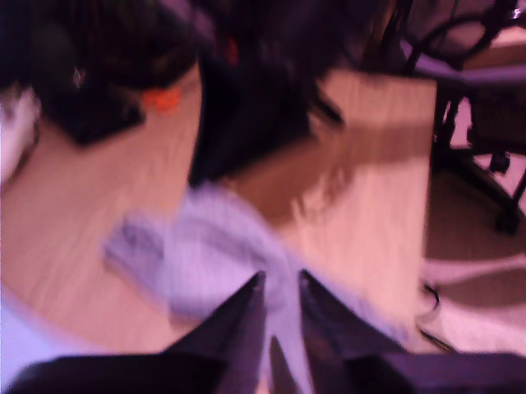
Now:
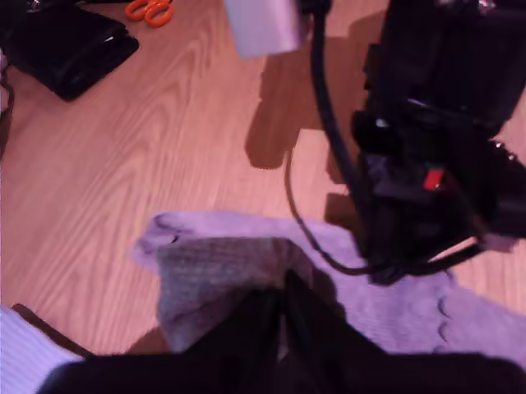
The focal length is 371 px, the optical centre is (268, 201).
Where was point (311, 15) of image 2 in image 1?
moved
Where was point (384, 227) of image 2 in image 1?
moved
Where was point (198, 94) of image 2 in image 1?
[182, 155]
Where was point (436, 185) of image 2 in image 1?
moved
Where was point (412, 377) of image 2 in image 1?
on the gripper
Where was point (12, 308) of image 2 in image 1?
out of view
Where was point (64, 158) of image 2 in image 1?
[65, 183]
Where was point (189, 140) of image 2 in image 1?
[166, 184]
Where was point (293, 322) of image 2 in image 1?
on the gripper
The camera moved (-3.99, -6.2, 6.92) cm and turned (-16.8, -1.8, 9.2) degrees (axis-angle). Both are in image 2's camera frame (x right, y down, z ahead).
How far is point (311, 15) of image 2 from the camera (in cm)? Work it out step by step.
Match in image 1: it moved, so can't triangulate
Depth ~ 14.7 cm
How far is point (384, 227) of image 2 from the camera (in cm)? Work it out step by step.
Match in image 1: it moved, so can't triangulate
Depth ~ 17.4 cm
